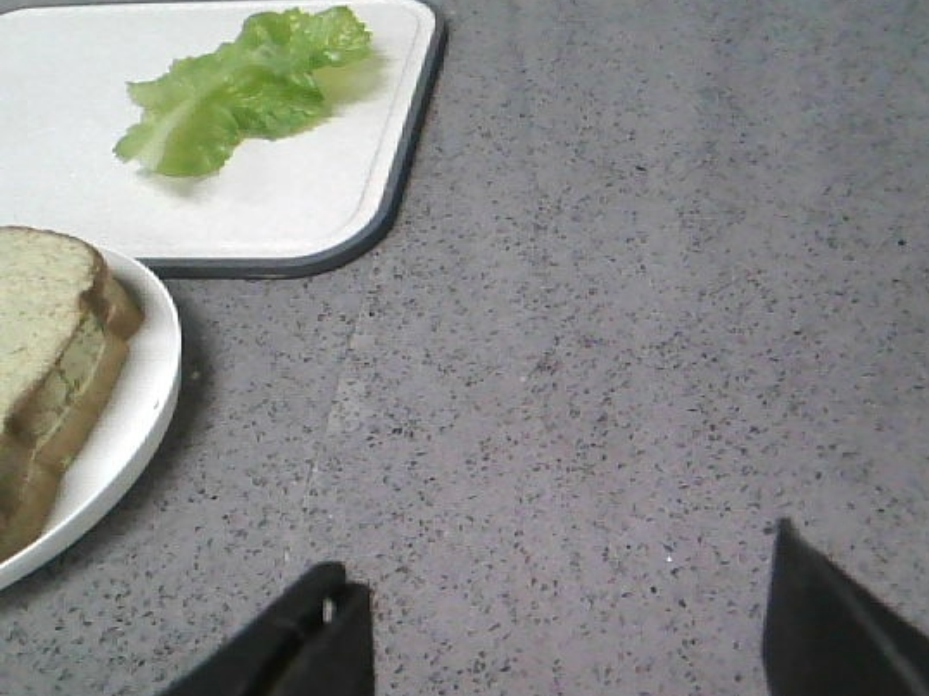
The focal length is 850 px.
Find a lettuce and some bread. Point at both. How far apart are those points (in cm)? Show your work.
Lettuce: pixel (251, 88), depth ≈ 45.2 cm
Bread: pixel (71, 318), depth ≈ 32.3 cm
Difference in the image plane ≈ 13.3 cm
Depth difference = 45.2 - 32.3 = 12.9 cm
Total distance = √(difference in the image plane² + depth difference²) = √(13.3² + 12.9²) = 18.5 cm
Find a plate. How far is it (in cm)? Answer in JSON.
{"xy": [121, 446], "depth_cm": 32.5}
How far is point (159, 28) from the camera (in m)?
0.530
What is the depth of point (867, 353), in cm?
33.5
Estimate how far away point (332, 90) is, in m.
0.471
